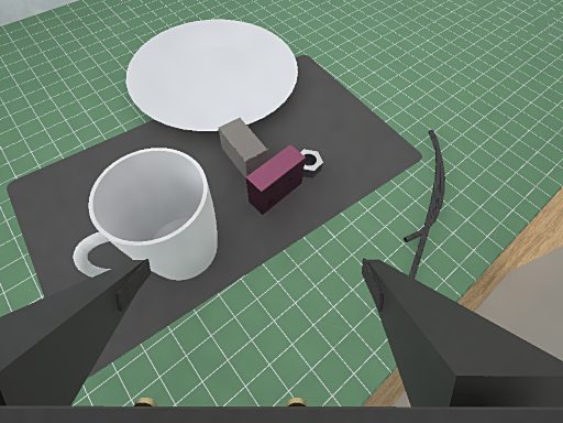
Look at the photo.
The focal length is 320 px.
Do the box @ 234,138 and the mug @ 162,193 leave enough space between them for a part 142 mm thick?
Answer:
no
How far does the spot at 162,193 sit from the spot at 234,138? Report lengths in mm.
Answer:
115
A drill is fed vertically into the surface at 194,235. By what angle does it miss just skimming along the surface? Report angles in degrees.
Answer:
1
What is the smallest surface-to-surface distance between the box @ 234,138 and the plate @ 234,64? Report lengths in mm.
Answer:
6
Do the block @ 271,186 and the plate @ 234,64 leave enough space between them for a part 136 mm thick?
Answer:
no
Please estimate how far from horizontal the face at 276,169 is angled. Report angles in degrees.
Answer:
0
